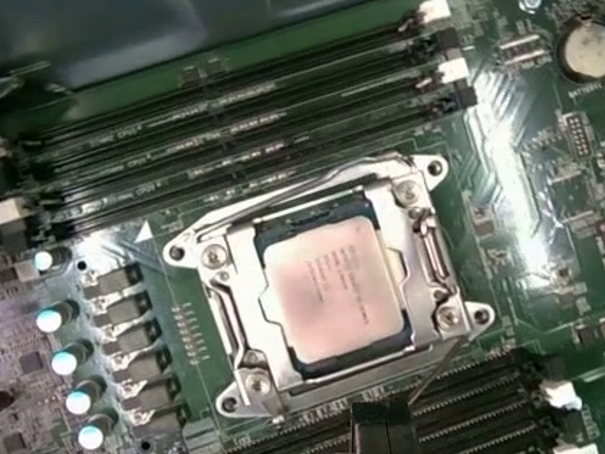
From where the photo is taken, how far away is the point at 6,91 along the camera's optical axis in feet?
0.593

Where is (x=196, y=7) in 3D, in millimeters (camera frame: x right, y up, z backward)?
(-30, 63, -163)

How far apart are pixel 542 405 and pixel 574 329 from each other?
31 millimetres

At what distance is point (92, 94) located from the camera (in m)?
0.196

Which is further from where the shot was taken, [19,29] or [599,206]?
[599,206]

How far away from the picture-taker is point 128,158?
7.76 inches

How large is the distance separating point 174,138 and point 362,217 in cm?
6.9

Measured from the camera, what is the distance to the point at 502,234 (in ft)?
0.658

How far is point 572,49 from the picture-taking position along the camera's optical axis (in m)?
0.191

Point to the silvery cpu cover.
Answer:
(427,262)

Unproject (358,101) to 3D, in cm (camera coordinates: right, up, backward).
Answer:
(1.9, 4.3, -19.5)

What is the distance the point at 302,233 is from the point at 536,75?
10.2 cm

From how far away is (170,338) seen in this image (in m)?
0.202

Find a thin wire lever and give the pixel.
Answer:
(427, 378)

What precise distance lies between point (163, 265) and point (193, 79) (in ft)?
0.210

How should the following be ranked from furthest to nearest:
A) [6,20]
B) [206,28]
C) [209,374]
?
[209,374] → [206,28] → [6,20]

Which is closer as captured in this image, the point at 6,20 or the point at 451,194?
the point at 6,20

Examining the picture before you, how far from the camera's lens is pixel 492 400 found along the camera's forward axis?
200mm

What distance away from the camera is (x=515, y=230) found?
20.1 centimetres
